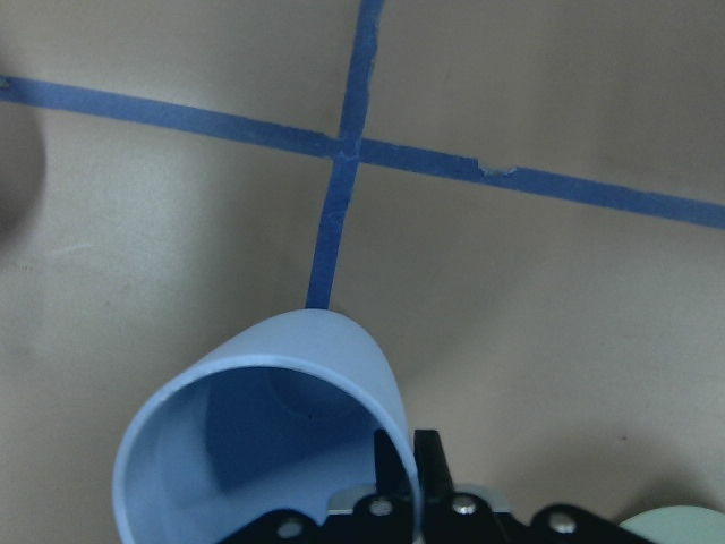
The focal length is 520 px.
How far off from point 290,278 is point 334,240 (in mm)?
25

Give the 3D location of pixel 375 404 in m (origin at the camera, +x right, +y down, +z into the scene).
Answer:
(0.002, 0.034, 0.135)

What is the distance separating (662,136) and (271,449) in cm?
20.2

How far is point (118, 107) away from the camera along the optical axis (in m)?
0.209

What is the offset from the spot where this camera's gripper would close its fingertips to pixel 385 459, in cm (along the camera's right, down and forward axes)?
(-0.7, -0.8, -2.1)

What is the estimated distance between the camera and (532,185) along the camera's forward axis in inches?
8.59

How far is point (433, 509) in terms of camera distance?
0.376 feet

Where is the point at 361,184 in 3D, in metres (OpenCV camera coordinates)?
(-0.002, -0.036, 0.217)

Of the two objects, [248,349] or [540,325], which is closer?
[248,349]

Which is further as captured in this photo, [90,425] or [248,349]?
[90,425]

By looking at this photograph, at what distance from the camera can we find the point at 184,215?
0.219 metres

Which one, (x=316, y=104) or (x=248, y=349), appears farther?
(x=316, y=104)

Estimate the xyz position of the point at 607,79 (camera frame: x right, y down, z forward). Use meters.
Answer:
(0.096, -0.077, 0.210)

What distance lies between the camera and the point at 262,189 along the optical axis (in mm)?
217

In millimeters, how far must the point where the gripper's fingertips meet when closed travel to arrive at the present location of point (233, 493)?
62

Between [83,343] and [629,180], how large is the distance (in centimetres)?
24.5

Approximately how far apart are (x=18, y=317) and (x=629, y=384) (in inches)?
10.77

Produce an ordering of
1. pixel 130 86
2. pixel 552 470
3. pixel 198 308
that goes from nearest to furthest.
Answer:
pixel 130 86 < pixel 198 308 < pixel 552 470

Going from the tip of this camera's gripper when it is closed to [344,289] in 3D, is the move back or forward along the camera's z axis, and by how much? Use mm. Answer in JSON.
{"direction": "forward", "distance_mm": 67}

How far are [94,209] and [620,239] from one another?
222 mm

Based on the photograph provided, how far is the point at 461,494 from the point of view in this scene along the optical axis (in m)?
0.116

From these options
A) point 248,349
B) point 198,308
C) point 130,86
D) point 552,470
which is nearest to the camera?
point 248,349

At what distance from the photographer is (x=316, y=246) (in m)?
0.223

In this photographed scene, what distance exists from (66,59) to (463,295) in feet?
0.614

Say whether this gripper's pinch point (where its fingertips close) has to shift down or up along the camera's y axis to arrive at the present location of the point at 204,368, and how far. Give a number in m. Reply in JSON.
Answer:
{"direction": "up", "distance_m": 0.032}

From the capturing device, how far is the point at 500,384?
238 mm

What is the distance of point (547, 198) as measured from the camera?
220 millimetres
